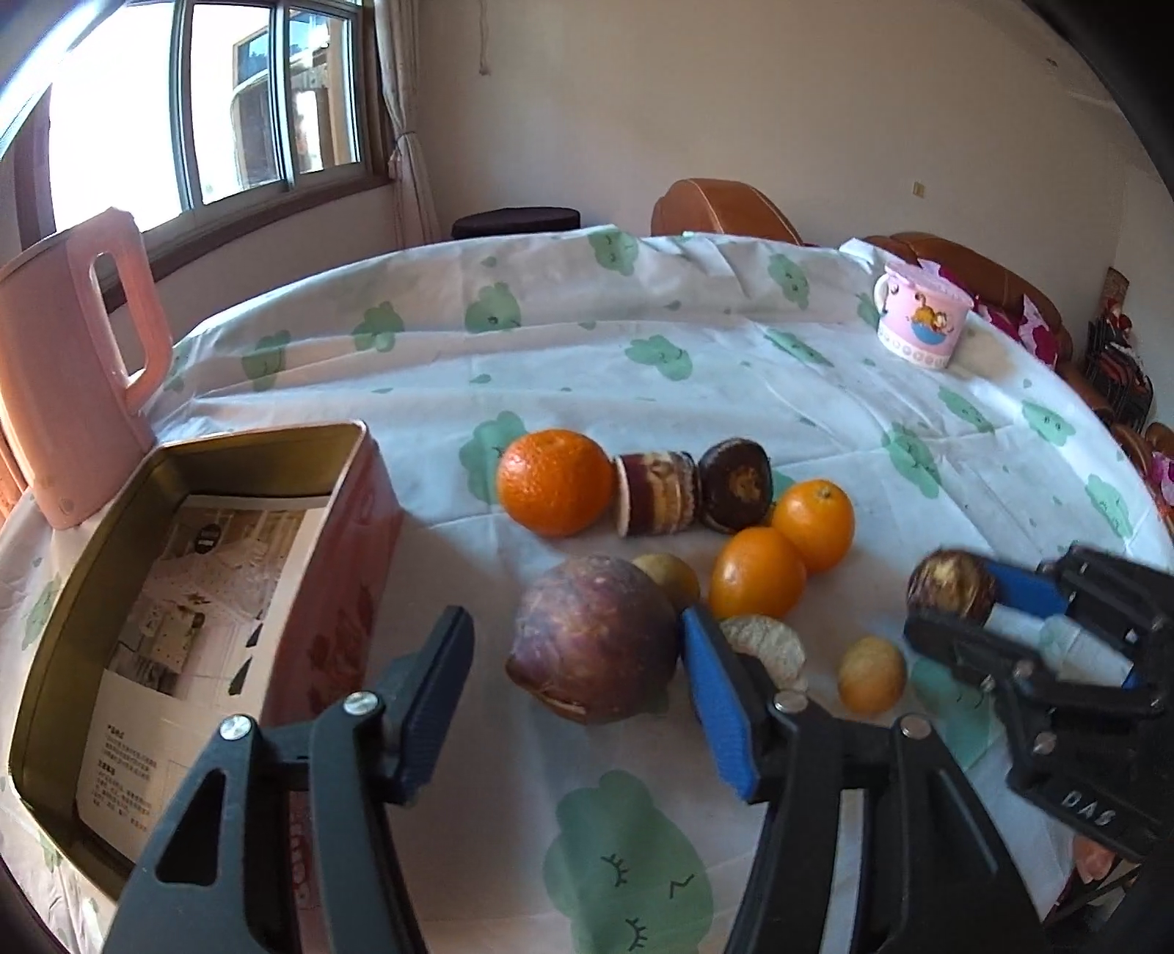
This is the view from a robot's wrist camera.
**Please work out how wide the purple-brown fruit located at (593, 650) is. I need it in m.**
0.04 m

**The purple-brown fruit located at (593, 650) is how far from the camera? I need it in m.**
0.10 m

